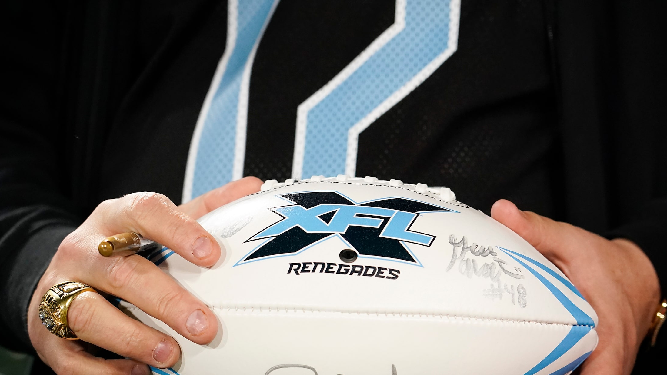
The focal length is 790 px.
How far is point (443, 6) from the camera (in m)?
0.623
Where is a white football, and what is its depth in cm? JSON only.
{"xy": [369, 323], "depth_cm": 44.2}
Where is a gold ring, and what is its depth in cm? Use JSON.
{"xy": [60, 307], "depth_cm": 44.8}
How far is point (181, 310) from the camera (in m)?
0.432
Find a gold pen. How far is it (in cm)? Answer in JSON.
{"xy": [125, 244], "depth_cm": 43.6}
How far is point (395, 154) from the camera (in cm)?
60.5
